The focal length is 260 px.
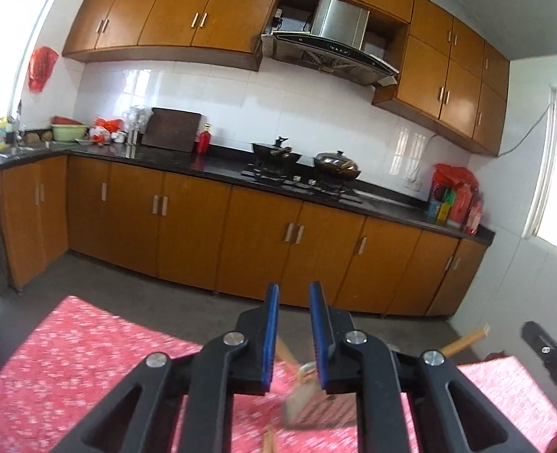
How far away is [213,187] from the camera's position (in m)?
1.286

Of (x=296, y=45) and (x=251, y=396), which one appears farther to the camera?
(x=296, y=45)

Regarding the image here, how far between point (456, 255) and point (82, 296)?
2450 mm

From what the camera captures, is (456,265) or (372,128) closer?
(456,265)

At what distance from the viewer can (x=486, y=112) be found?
135.4 cm

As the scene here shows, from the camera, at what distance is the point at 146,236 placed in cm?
136.2

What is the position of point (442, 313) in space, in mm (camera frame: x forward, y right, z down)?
(1689, 1345, 723)

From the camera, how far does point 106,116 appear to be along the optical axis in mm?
1618

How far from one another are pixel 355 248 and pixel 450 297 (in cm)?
102.0

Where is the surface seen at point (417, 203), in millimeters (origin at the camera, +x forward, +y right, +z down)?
(1936, 1180, -196)

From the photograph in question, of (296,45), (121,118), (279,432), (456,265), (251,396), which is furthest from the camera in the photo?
(121,118)

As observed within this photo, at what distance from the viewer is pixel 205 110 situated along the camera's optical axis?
167.3 centimetres

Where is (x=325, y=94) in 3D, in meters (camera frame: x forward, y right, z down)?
(1.671, 0.336, -0.974)

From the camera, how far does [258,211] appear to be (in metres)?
1.343

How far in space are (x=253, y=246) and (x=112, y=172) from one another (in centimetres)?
94.6

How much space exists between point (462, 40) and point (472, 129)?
29.59 inches

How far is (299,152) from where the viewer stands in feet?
5.906

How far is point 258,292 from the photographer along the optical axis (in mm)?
1520

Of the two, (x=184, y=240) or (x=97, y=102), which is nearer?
(x=184, y=240)

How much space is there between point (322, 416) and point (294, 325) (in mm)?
1224

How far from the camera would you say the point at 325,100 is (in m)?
1.686

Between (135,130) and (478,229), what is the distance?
279.9 centimetres

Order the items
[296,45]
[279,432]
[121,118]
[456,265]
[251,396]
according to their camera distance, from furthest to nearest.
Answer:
[121,118] → [456,265] → [296,45] → [251,396] → [279,432]
